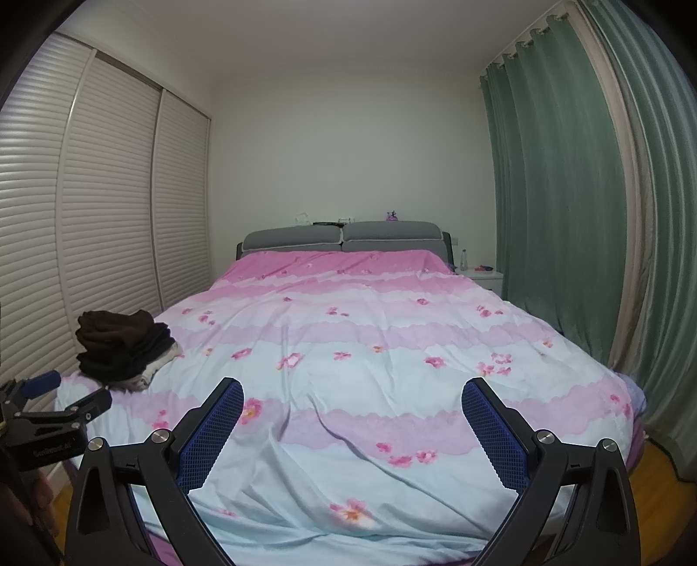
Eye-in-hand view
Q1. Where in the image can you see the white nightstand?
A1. (481, 276)

